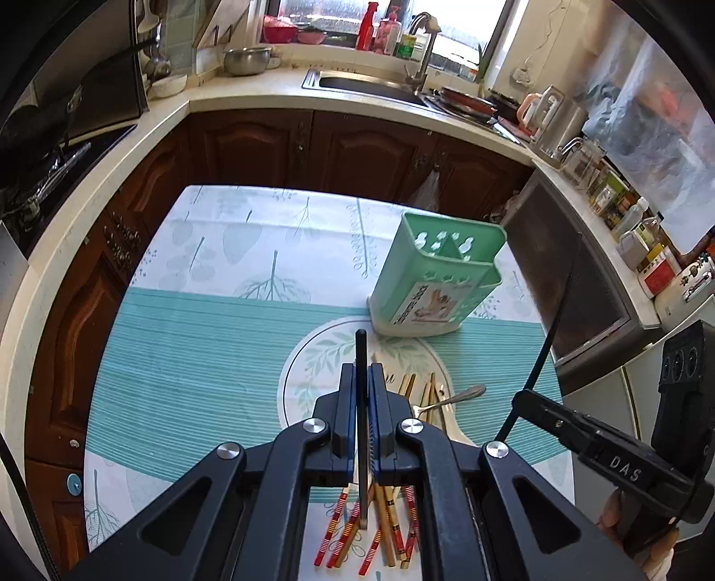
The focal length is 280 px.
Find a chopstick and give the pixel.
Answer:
(360, 358)

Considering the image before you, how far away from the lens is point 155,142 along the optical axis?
0.391 m

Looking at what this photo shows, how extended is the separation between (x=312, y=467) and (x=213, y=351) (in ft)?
0.848

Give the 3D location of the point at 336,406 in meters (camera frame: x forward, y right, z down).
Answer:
(0.096, -0.007, 0.038)

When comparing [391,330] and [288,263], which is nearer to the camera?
[391,330]

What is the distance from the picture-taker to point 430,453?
2.68 inches

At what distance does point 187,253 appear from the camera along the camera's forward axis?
342 millimetres

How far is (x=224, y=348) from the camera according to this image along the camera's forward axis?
0.284 metres

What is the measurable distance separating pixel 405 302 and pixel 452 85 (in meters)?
1.268

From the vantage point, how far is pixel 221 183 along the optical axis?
0.726 m

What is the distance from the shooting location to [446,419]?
0.941 feet

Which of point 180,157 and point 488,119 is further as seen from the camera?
point 488,119

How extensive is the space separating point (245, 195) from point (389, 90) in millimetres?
767

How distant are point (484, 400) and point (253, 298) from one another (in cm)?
32.3

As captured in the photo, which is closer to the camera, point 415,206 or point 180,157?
point 180,157

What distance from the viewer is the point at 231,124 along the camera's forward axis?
574mm

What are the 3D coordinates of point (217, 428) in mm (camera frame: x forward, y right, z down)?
(235, -142, 128)

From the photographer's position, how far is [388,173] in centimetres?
77.5
